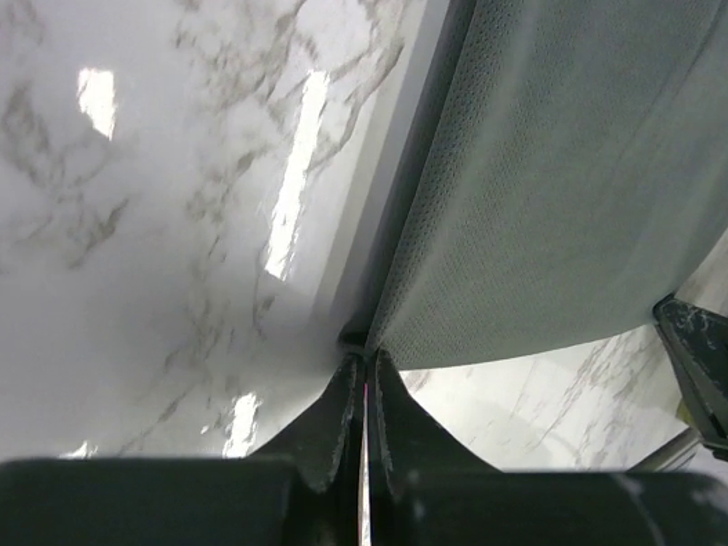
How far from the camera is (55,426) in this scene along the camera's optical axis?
0.102 metres

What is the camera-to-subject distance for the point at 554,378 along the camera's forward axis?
0.841ft

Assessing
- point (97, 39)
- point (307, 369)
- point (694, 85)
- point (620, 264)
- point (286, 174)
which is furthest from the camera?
point (620, 264)

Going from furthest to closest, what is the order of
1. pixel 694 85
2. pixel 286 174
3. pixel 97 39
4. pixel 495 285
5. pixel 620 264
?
pixel 620 264 > pixel 694 85 > pixel 495 285 > pixel 286 174 > pixel 97 39

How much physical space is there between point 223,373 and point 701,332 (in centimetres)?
27.0

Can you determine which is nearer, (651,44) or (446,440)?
(446,440)

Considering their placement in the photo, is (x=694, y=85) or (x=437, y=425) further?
(x=694, y=85)

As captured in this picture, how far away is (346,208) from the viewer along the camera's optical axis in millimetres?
126

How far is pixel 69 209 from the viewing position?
8.8 cm

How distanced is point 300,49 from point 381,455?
0.243ft

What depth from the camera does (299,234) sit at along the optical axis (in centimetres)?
12.1

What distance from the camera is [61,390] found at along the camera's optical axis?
0.100 m

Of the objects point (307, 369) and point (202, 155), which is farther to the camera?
point (307, 369)

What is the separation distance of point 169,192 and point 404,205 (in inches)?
2.38

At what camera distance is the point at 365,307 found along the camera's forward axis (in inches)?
5.73

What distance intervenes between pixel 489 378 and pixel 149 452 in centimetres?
13.4

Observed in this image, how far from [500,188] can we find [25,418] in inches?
4.97

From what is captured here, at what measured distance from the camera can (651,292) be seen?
27.9 cm

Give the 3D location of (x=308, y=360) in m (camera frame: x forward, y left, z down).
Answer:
(0.140, 0.014, 0.023)

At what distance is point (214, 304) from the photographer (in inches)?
4.49

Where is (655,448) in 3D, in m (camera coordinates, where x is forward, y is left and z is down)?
(0.506, -0.280, 0.169)

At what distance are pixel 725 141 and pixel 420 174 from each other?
0.639 feet

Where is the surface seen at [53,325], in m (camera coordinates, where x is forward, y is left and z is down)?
(0.094, 0.054, 0.009)
